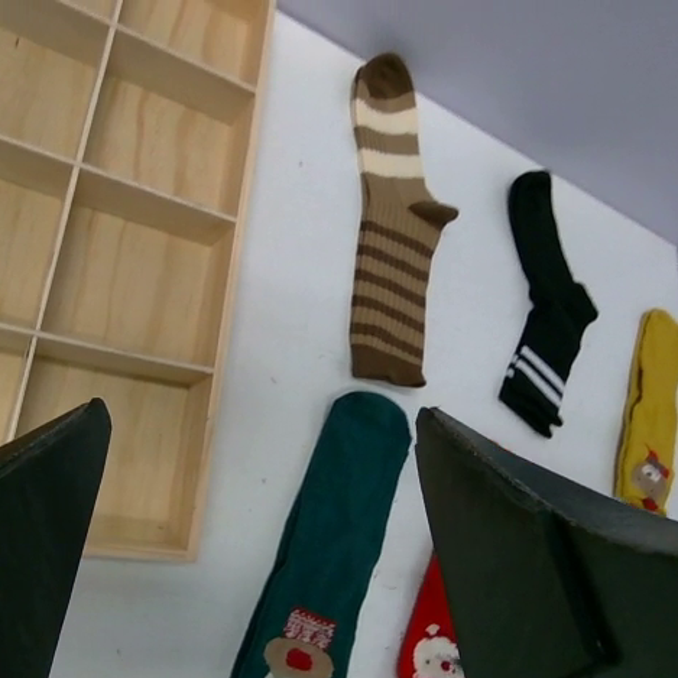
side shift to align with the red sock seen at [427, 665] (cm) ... 12 right
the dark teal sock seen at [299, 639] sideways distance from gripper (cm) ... 2 right
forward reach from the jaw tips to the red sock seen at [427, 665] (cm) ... 1
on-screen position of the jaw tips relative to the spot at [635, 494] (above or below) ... above
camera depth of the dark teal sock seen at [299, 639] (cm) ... 39
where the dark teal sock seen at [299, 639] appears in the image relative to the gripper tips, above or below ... below
